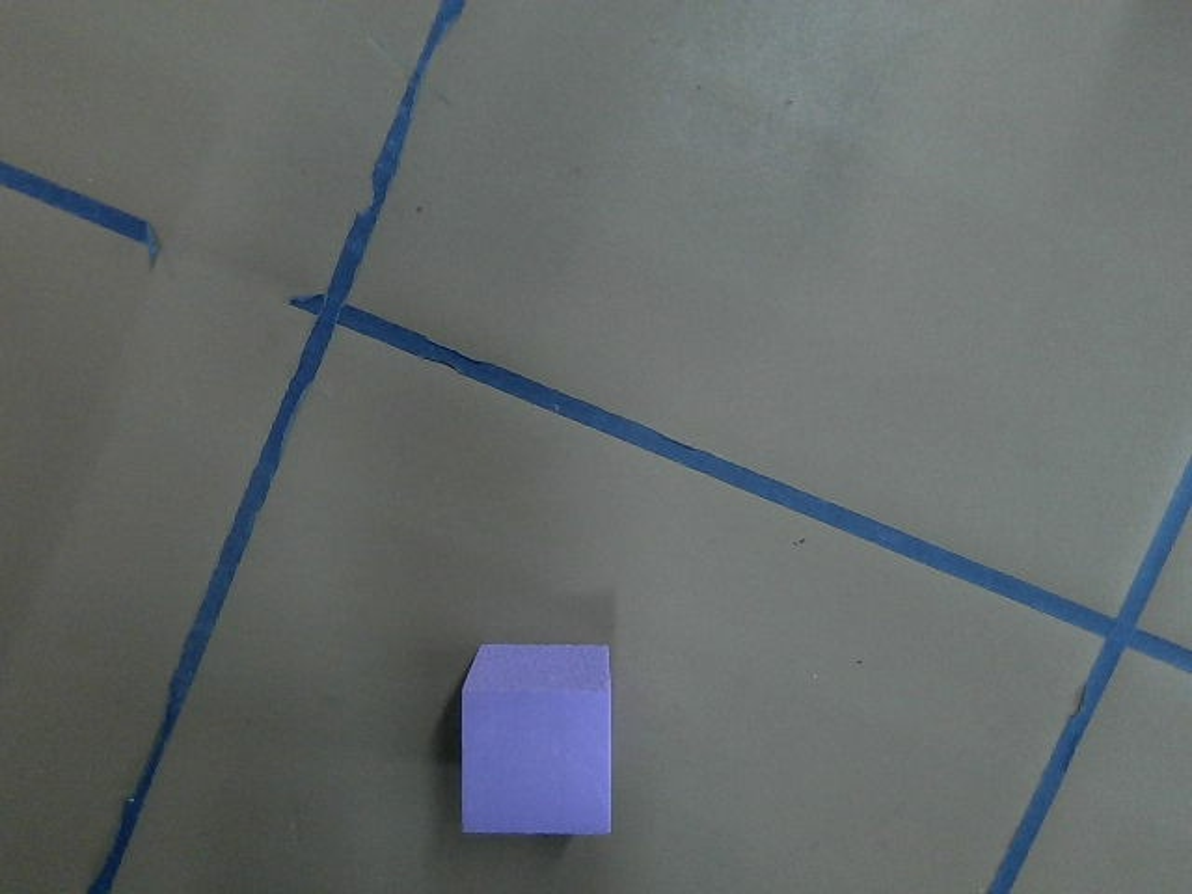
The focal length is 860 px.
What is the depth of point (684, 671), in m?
0.406
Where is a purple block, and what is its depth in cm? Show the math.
Pixel: (535, 699)
Edges: (536, 645), (536, 833)
Span in pixels = 833 - 645 = 188 px
Actual span ≈ 8.0 cm
Distance = focal length · actual span / span in pixels = 860 · 8.0 / 188 = 36.6 cm
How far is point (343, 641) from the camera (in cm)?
40.3
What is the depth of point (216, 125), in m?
0.386
